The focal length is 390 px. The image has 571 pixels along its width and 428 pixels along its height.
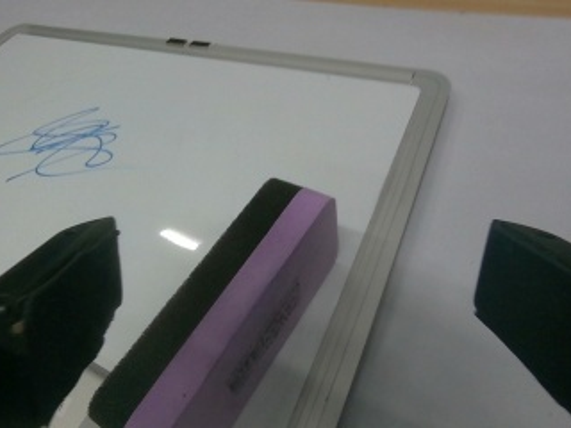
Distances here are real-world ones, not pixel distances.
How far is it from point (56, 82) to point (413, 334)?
340 millimetres

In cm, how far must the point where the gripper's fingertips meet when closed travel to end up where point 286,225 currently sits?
3.4

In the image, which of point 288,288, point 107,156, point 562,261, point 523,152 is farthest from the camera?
point 107,156

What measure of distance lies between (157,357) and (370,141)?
17.4 centimetres

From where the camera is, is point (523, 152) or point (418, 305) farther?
point (523, 152)

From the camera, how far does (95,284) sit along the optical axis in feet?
0.244

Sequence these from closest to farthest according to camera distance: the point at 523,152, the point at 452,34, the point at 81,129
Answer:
the point at 523,152 < the point at 81,129 < the point at 452,34

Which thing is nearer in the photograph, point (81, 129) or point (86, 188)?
point (86, 188)

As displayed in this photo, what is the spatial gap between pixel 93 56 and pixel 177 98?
0.123 m

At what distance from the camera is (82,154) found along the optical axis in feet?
0.856

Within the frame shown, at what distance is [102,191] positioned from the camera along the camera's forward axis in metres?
0.238

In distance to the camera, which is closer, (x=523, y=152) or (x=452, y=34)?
(x=523, y=152)

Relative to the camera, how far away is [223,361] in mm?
122

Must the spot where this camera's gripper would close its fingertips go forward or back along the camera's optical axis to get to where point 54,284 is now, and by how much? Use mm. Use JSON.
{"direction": "back", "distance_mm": 50}

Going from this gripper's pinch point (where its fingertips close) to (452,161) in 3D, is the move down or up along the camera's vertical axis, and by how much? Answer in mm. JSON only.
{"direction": "up", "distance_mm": 39}

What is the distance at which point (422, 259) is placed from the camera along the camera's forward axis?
19.6cm

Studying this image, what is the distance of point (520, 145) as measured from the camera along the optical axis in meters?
0.233

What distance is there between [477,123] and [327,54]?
128mm

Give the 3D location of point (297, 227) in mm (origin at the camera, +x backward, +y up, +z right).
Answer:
(-146, -5, 4)

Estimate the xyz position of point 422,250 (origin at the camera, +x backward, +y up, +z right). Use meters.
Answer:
(-0.199, -0.018, 0.068)

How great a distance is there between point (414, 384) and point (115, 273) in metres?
0.133

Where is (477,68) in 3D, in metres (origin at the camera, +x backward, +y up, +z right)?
(-0.279, 0.102, 0.133)

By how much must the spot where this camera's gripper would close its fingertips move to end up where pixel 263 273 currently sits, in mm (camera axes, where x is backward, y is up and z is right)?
(-22, -12, -9)

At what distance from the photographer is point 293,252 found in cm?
14.0

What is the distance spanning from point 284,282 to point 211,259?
0.093 ft

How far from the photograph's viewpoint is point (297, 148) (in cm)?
24.1

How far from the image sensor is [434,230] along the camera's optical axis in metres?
0.205
